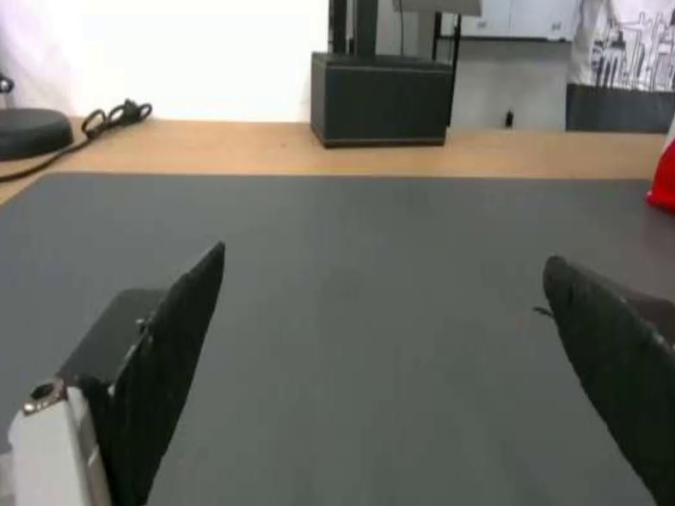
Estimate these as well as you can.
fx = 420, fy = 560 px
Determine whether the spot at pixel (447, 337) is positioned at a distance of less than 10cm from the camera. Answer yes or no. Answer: no
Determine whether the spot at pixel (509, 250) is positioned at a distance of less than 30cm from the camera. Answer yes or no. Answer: no
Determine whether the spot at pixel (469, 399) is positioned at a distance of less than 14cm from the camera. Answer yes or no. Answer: no
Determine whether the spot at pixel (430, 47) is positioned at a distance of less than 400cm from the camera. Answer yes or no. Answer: yes
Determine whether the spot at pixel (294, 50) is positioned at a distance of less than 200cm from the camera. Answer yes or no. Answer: yes
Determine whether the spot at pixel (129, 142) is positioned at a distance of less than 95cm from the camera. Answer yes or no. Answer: yes
